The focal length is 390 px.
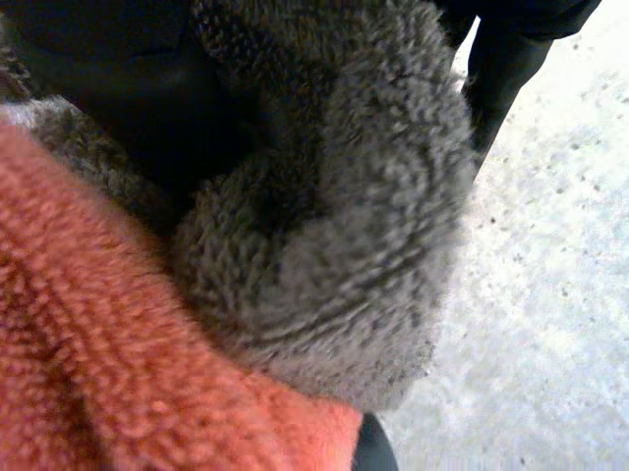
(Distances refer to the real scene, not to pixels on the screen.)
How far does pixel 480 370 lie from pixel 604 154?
36.5 cm

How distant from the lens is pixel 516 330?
0.523 meters

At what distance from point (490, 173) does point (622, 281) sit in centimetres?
23.4

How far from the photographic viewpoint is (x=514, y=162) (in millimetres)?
558

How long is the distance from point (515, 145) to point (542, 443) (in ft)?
1.337

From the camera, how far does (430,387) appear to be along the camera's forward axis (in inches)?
20.10

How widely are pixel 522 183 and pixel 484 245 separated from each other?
0.362ft

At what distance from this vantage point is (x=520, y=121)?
56.8 centimetres

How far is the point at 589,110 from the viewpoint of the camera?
571 mm

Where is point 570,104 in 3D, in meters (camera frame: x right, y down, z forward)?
(0.387, -0.191, 0.572)

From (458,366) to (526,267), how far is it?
167 millimetres

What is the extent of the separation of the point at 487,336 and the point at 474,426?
11.8 centimetres

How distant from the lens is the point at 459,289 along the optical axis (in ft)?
1.739

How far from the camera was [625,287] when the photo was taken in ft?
1.747

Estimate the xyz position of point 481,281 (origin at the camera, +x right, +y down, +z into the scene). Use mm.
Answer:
(234, 67, 532)

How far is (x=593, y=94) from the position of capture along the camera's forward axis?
0.574 metres

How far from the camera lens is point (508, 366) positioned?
0.515 metres

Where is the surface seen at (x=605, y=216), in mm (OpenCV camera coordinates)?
(421, -23, 547)
